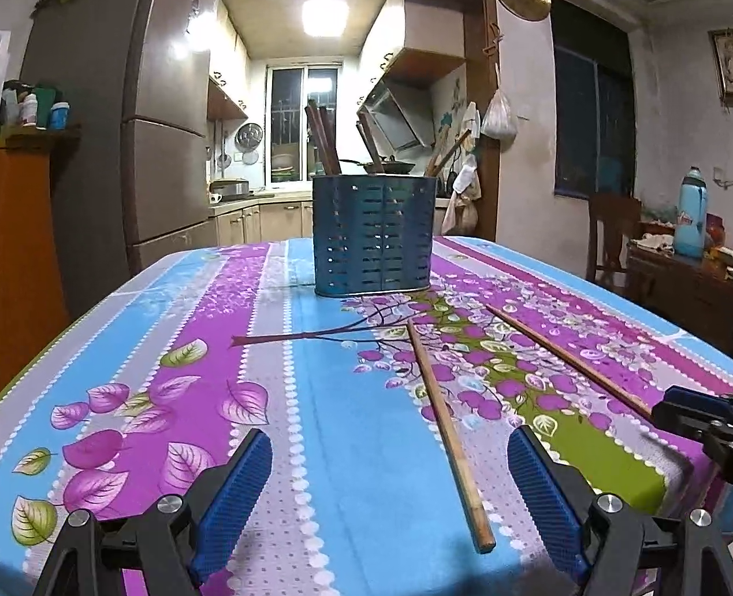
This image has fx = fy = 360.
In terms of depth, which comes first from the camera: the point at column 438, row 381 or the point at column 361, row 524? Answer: The point at column 361, row 524
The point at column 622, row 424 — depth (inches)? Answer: 7.0 in
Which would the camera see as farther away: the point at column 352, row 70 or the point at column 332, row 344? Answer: The point at column 352, row 70
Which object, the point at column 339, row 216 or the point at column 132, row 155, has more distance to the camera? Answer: The point at column 132, row 155
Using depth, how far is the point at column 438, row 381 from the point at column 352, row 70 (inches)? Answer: 154.9 in
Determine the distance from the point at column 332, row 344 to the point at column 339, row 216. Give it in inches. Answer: 6.2 in
